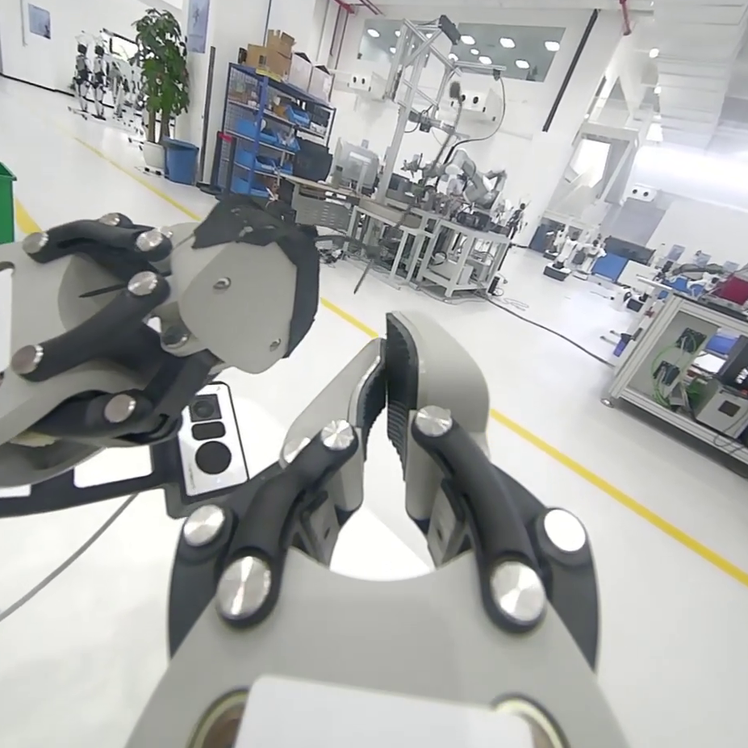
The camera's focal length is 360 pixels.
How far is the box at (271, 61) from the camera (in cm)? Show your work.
Actual size ≈ 47.8 cm
Edges: (247, 52), (289, 68)
Size in the image = √((289 − 247)² + (68 − 52)²) = 45 px
Distance from the camera = focal length × actual size ÷ size in the image = 360 × 47.8 ÷ 45 = 382.4 cm
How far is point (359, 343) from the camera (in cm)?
247.6
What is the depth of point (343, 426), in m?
0.09
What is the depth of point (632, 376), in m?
2.63
